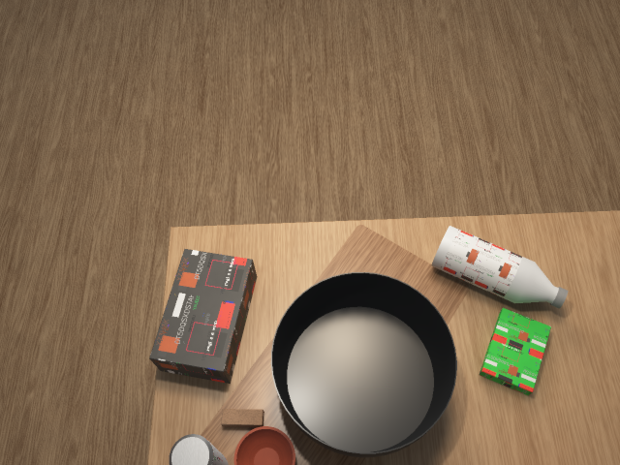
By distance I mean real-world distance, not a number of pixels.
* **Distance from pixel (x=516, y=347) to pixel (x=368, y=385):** 8.8 inches
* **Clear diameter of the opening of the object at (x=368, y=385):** 9.6 inches
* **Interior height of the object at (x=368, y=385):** 3.7 inches
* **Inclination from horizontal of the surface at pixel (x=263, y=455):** 1 deg
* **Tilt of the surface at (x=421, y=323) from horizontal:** 78 deg
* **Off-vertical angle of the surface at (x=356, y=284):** 5 deg
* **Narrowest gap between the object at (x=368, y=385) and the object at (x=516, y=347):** 2.3 inches
